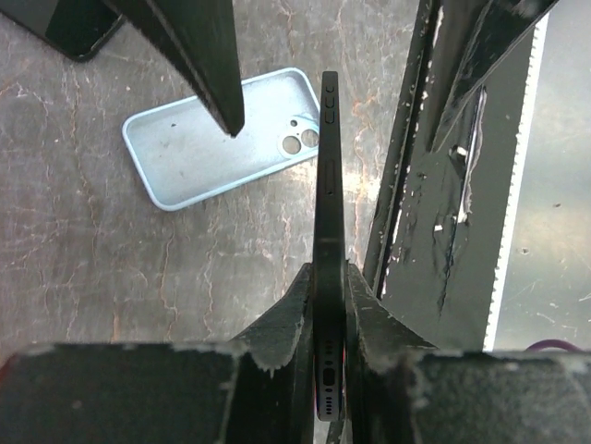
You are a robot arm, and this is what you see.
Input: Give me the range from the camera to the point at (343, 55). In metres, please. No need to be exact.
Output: Close to 0.36 m.
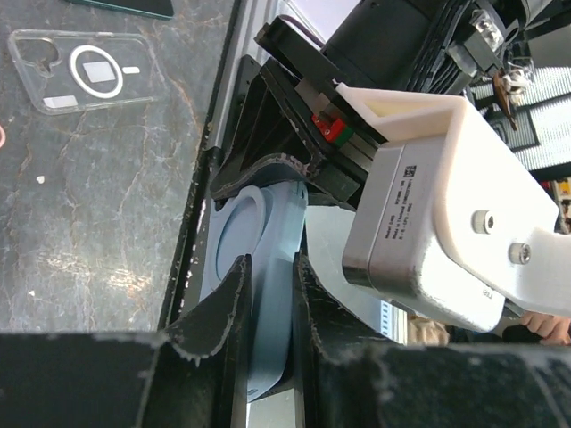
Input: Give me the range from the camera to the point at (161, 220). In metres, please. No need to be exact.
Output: Close to 0.42 m.
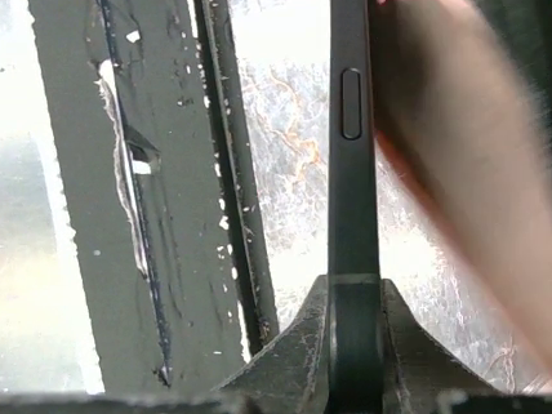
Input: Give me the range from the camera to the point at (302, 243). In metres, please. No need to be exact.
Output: Close to 0.34 m.
